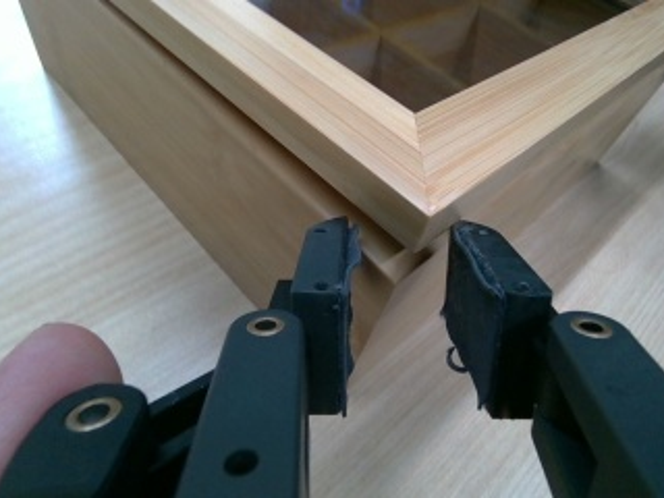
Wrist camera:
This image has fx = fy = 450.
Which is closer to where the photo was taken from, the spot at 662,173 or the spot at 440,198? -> The spot at 440,198.
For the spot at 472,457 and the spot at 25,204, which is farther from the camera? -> The spot at 25,204.
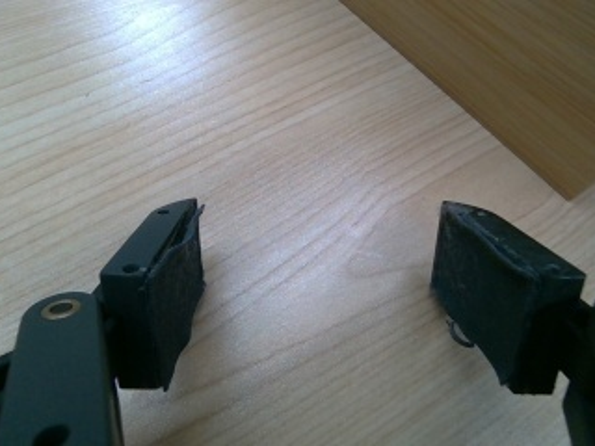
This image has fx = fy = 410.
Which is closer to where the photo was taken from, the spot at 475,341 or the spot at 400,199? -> The spot at 475,341.
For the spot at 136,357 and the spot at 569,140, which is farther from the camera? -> The spot at 569,140.
